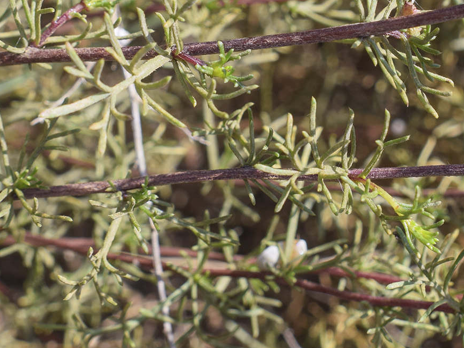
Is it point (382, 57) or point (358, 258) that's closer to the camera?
Should be point (382, 57).
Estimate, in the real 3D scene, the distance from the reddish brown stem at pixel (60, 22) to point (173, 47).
My estimate is 2.2cm.
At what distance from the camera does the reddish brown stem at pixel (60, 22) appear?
12.4cm from the camera.
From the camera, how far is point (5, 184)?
About 13.3cm.
